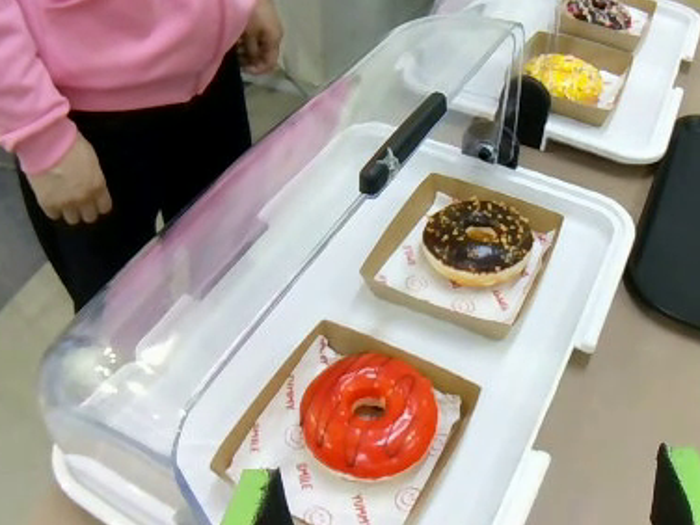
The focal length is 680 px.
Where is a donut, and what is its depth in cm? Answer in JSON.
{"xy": [367, 410], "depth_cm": 45.4}
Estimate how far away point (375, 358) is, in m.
0.470
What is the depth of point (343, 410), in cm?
44.3
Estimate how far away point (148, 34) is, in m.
0.669
